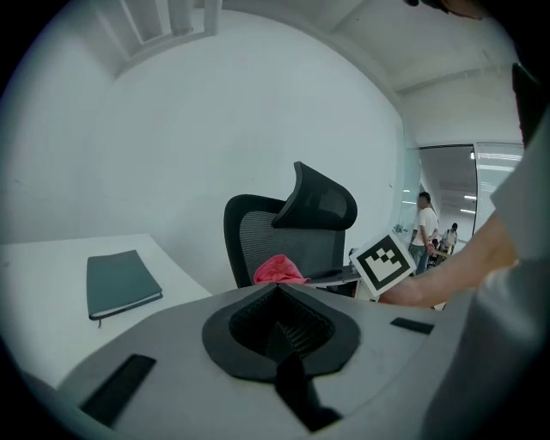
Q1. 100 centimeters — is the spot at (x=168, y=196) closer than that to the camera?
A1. Yes.

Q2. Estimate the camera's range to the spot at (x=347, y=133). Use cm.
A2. The camera is separated from the spot at (x=347, y=133) by 76.5 centimeters.

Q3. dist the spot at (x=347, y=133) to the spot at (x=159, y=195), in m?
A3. The real-world distance between the spot at (x=347, y=133) and the spot at (x=159, y=195) is approximately 1.192 meters.

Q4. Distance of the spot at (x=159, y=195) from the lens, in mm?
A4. The distance between the lens and the spot at (x=159, y=195) is 450 millimeters.

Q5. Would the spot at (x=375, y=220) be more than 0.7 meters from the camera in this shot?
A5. Yes.

